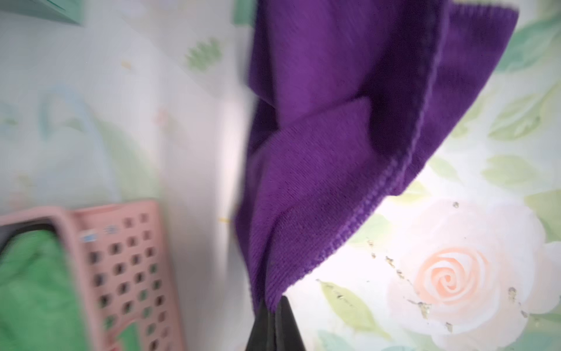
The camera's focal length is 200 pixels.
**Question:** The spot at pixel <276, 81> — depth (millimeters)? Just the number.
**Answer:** 126

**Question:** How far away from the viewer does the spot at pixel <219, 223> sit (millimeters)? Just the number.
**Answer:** 191

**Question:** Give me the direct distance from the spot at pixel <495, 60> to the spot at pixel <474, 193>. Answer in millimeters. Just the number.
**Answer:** 81

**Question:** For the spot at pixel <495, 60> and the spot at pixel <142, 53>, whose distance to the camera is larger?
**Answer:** spot at pixel <142, 53>

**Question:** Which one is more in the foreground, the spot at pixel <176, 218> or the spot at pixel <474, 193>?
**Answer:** spot at pixel <474, 193>

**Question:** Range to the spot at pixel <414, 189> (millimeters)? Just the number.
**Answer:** 149

